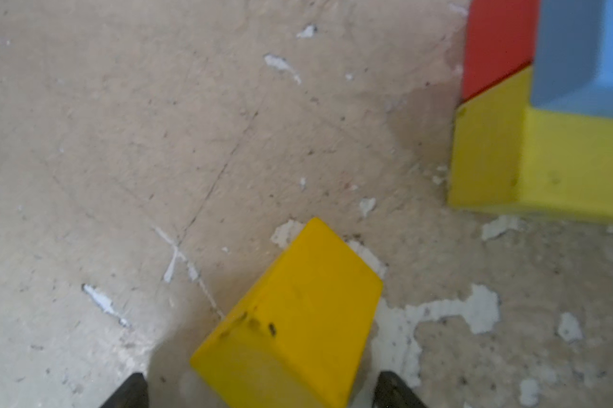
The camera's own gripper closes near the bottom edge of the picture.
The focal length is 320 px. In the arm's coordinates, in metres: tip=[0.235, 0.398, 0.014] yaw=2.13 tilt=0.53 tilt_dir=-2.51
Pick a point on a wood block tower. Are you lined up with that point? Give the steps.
Wood block tower: at (591, 162)
Spot straight below the gripper: (257, 392)
Error right in the picture ~ 0.074 m
Error up in the picture ~ 0.058 m
Picture right, in the arm's axes = (cos(yaw), sin(yaw)) = (cos(2.13), sin(2.13)) = (-0.531, 0.848)
Picture up, in the arm's axes = (-sin(yaw), cos(yaw)) = (-0.848, -0.531)
Move = error right * picture right + error up * picture up = 0.074 * (-0.531, 0.848) + 0.058 * (-0.848, -0.531) = (-0.088, 0.032) m
Goal = tip + move = (0.235, 0.398) + (-0.088, 0.032) = (0.147, 0.430) m
Length of the move = sqrt((-0.088)**2 + 0.032**2) = 0.094 m
Lined up (within 0.02 m)? 0.094 >= 0.02, so no
